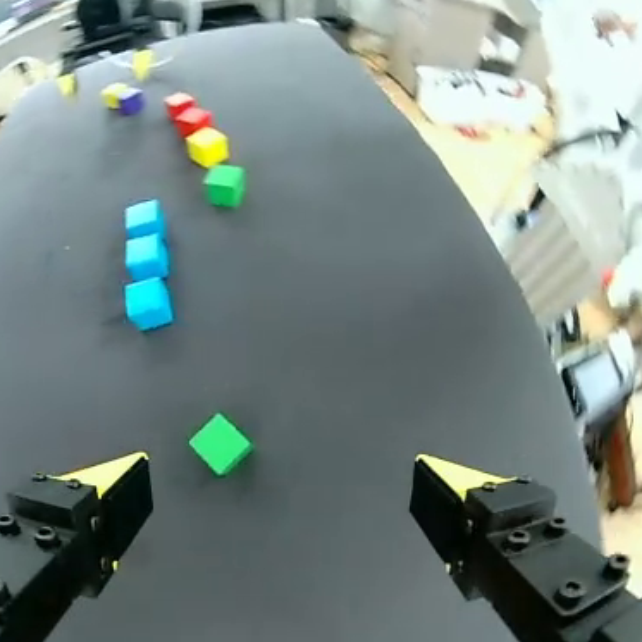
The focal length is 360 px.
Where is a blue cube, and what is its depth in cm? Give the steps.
Position in the image: (147, 298)
Edges: (142, 280), (153, 327)
Size in the image = √((153 - 142)² + (327 - 280)²) = 48 px
Actual size ≈ 4.0 cm
Distance = focal length · actual size / size in the image = 360 · 4.0 / 48 = 30.0 cm
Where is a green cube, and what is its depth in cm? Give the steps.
Position in the image: (219, 441)
Edges: (202, 427), (238, 464)
Size in the image = √((238 - 202)² + (464 - 427)²) = 52 px
Actual size ≈ 3.5 cm
Distance = focal length · actual size / size in the image = 360 · 3.5 / 52 = 24.2 cm
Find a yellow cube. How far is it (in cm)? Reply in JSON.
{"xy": [207, 147], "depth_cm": 35.5}
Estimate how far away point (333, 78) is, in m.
0.47
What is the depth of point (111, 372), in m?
0.28
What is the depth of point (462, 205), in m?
0.35
